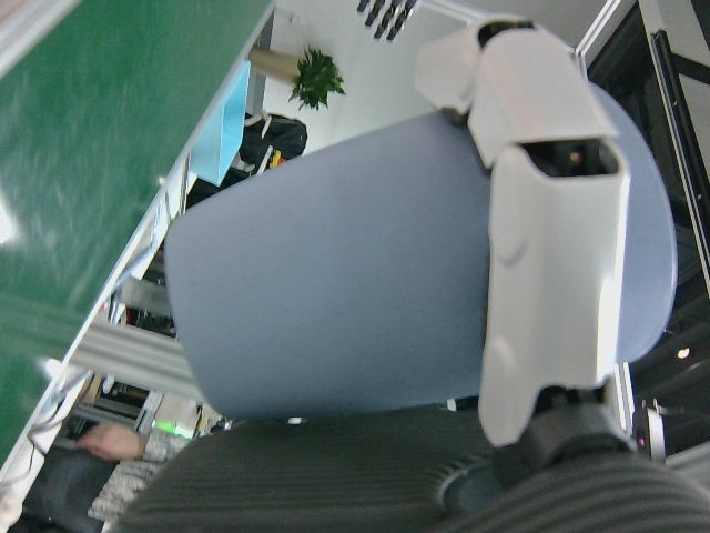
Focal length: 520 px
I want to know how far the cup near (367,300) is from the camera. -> Roughly 10.3 cm.
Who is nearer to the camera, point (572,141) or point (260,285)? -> Point (572,141).
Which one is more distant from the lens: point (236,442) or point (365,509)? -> Point (236,442).
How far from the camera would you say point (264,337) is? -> Roughly 10.9 cm.
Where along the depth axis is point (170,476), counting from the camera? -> Roughly 9.1 cm.
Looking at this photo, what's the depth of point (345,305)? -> Roughly 10.4 cm.
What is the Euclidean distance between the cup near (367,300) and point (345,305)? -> Roughly 0.5 cm.
